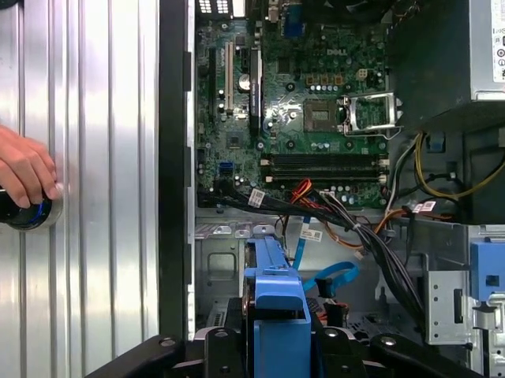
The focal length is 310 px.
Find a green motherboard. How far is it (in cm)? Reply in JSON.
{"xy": [319, 66], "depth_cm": 40.3}
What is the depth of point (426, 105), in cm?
32.8
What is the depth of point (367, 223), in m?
0.400
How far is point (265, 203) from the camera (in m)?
0.326
